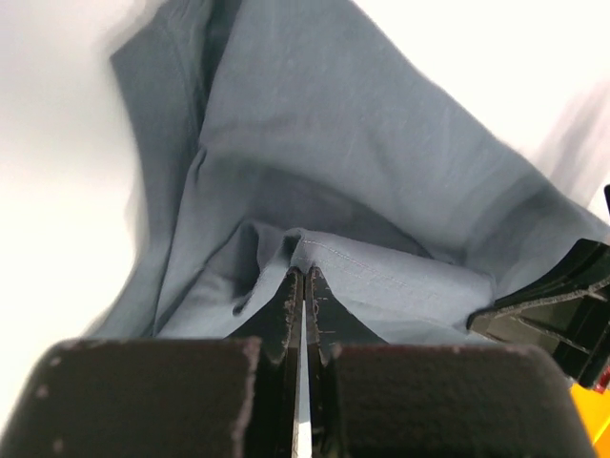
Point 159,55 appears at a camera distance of 14.6 cm.
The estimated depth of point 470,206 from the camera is 28.2 cm.
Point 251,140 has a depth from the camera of 17.3 cm.
